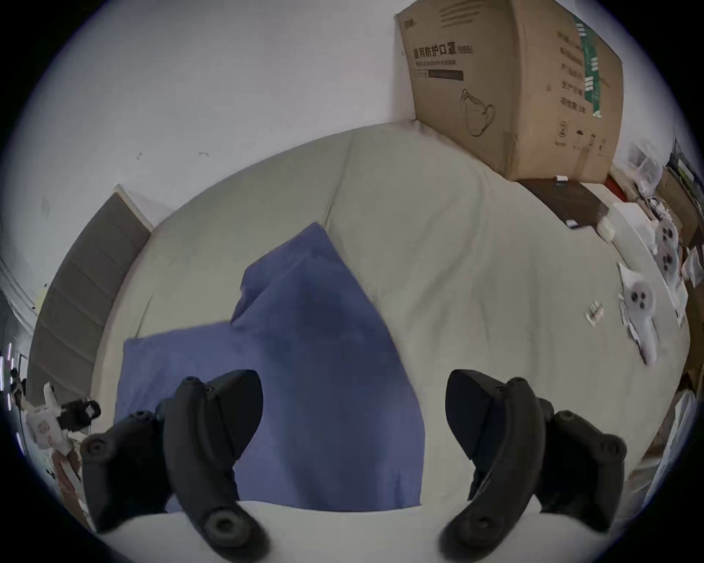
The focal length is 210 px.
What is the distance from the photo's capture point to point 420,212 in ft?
1.02

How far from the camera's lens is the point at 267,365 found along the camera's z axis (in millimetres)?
221

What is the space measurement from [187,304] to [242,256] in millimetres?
152

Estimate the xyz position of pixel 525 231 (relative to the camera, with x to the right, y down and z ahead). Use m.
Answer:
(0.269, -0.078, 0.244)

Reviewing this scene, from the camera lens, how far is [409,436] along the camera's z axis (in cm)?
15.1

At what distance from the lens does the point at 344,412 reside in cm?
17.5

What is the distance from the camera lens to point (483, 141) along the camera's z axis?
358mm

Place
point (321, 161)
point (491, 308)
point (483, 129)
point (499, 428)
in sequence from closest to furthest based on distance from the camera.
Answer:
point (499, 428) < point (491, 308) < point (483, 129) < point (321, 161)

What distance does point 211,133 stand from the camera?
602mm

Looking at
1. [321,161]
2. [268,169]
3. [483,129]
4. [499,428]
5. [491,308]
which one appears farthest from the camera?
[268,169]

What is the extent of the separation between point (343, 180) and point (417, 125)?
1.545 feet

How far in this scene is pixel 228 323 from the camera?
0.890 feet

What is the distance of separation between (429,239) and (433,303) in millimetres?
101

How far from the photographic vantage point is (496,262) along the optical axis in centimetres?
23.0

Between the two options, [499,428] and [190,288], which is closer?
[499,428]

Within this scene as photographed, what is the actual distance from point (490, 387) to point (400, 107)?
98.5 centimetres

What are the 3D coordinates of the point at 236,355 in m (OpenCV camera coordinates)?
(-0.153, 0.098, 0.238)

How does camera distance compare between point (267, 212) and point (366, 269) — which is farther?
point (267, 212)

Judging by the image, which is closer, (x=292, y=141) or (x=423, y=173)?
(x=423, y=173)

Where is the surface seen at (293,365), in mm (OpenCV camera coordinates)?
(-65, 93, 215)

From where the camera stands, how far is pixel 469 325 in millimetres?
197

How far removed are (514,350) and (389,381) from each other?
0.14 metres

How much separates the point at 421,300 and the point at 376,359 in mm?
84
